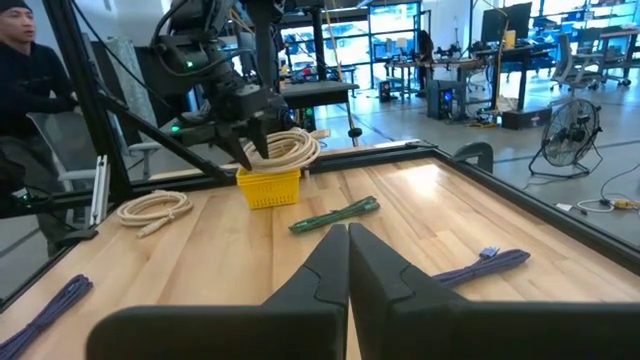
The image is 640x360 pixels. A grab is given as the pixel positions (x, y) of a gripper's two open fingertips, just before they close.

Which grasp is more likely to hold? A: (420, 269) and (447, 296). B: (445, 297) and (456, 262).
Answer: B

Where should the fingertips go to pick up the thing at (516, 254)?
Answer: [[466, 245], [514, 282]]

